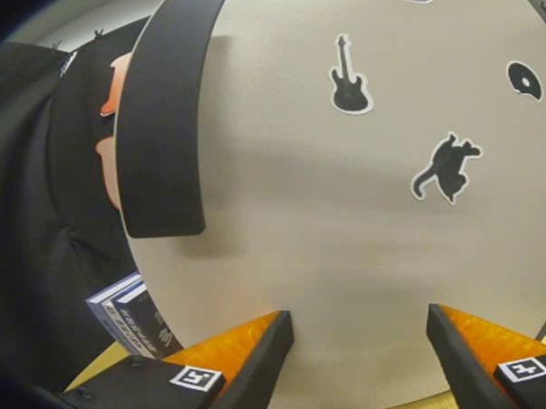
Input: What's the distance to point [507, 344] from the camera position?
Output: 7.5 cm
Input: Next, the distance between point [492, 348] and point [197, 395].
Output: 10.9 cm
Input: What's the camera's distance to point [469, 392]?
Output: 6.3 cm
Input: I need to know which of point [475, 380] and point [250, 367] is farther from the camera.
Output: point [250, 367]
Input: Between point [469, 392] and point [475, 380], what's the distance?
Output: 0.8 cm
